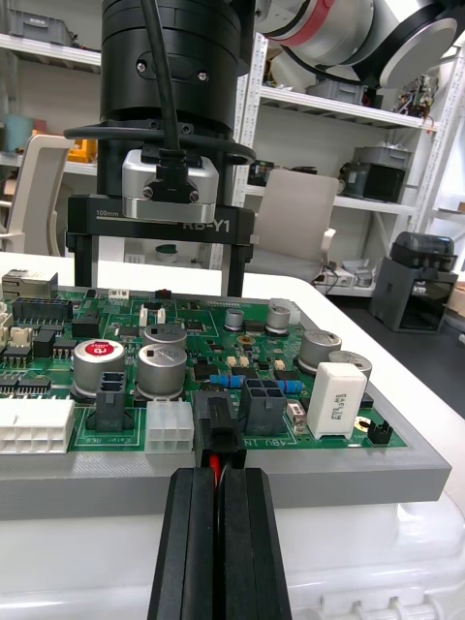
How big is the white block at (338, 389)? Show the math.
Actual size: about 2.5 cm
Endpoints: (328, 435), (345, 364)
Size in pixels = sqrt((345 - 328)^2 + (435 - 364)^2) = 73 px
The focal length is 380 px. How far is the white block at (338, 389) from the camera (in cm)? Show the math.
Distance from the camera = focal length * actual size / size in pixels = 380 * 2.5 / 73 = 13.0 cm
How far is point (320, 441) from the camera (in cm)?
12.9
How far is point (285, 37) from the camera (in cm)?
31.6
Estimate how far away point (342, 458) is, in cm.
12.2
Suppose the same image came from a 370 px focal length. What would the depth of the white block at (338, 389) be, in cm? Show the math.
Distance from the camera = focal length * actual size / size in pixels = 370 * 2.5 / 73 = 12.7 cm
